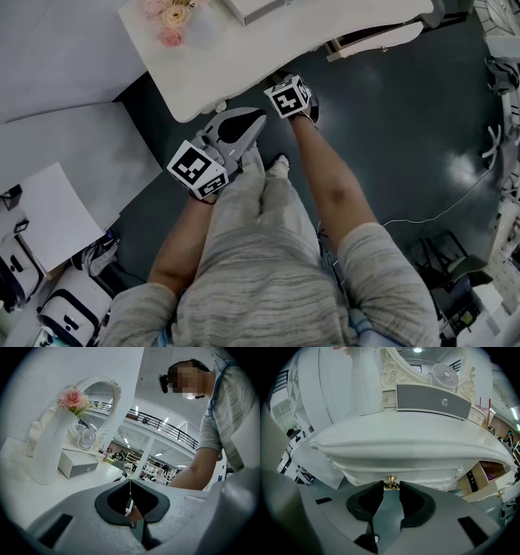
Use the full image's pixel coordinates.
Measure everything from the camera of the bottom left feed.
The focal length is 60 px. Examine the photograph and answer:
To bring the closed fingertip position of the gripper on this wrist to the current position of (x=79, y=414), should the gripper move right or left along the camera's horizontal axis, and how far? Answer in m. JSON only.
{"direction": "left", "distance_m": 0.166}

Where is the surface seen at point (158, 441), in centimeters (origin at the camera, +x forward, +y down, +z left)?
(302.0, -41.3, -147.3)

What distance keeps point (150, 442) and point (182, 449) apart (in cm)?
190.3

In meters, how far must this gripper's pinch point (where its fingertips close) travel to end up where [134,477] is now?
2.823

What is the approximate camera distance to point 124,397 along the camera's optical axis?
2.342 ft

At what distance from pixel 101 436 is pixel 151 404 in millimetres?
4512

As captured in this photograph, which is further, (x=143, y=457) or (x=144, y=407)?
(x=144, y=407)

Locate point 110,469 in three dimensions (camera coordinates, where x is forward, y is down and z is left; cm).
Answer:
(64.2, 22.3, 21.8)

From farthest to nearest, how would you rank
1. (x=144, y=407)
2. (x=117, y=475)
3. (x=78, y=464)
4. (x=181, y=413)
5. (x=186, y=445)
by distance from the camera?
(x=144, y=407) > (x=181, y=413) > (x=186, y=445) > (x=117, y=475) > (x=78, y=464)

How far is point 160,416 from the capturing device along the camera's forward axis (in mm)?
4121

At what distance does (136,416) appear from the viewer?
3.345 m

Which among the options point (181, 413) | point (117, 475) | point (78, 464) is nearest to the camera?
point (78, 464)

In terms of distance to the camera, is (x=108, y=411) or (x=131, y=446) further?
(x=131, y=446)

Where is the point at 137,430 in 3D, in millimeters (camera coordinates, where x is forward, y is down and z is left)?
(3037, -964, -363)

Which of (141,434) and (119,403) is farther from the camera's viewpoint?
(141,434)

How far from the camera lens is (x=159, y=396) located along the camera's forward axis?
9.716 ft

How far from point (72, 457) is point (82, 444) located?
0.208 m

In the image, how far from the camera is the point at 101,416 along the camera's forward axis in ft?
11.228

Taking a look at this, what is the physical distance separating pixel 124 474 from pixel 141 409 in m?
5.016

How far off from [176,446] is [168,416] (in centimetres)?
265.0

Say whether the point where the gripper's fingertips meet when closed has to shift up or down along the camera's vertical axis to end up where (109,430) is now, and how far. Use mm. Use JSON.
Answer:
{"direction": "up", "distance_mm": 324}

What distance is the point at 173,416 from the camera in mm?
3636

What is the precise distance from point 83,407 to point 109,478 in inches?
17.89

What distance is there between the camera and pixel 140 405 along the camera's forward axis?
4.286 metres

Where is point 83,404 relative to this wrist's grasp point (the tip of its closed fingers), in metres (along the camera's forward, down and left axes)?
(0.015, -0.182, 0.139)

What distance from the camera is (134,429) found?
3087 millimetres

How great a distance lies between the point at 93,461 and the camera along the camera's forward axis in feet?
1.256
